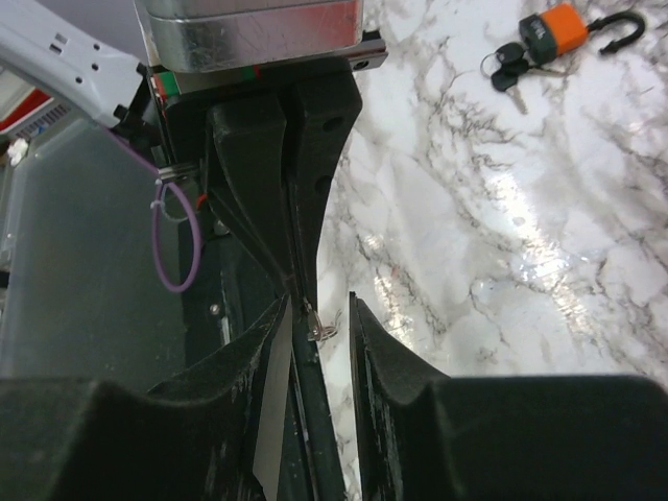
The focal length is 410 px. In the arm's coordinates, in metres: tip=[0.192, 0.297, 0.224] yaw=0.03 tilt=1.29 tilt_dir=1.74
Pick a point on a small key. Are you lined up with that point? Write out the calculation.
Small key: pixel (504, 82)
Where the gripper would land, going straight down: (444, 367)
Offset right in the picture: about 0.084 m
Offset up in the picture: about 0.248 m
Picture right, in the arm's axes = (cos(yaw), sin(yaw)) = (cos(0.03), sin(0.03)) = (1.000, 0.030)
Picture up, in the arm's axes = (-sin(yaw), cos(yaw)) = (-0.030, 1.000)
Move = offset right * picture right + offset up * picture up = 0.084 * (1.000, 0.030) + 0.248 * (-0.030, 1.000) = (0.077, 0.251) m
Target = tip + move = (0.192, 0.297) + (0.077, 0.251) = (0.269, 0.548) m
Length of the move = sqrt(0.077^2 + 0.251^2) = 0.263 m
Lined up (within 0.02 m)? 0.263 >= 0.02, so no
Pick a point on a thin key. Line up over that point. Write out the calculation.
Thin key: pixel (511, 52)
Where the gripper would land, going straight down: (444, 367)
Offset right in the picture: about 0.095 m
Offset up in the picture: about 0.267 m
Picture right, in the arm's axes = (cos(yaw), sin(yaw)) = (cos(0.03), sin(0.03)) = (1.000, 0.030)
Picture up, in the arm's axes = (-sin(yaw), cos(yaw)) = (-0.030, 1.000)
Move = offset right * picture right + offset up * picture up = 0.095 * (1.000, 0.030) + 0.267 * (-0.030, 1.000) = (0.087, 0.270) m
Target = tip + move = (0.192, 0.297) + (0.087, 0.270) = (0.279, 0.567) m
Length of the move = sqrt(0.087^2 + 0.270^2) = 0.284 m
Lined up before the move (within 0.02 m)? 0.284 >= 0.02, so no
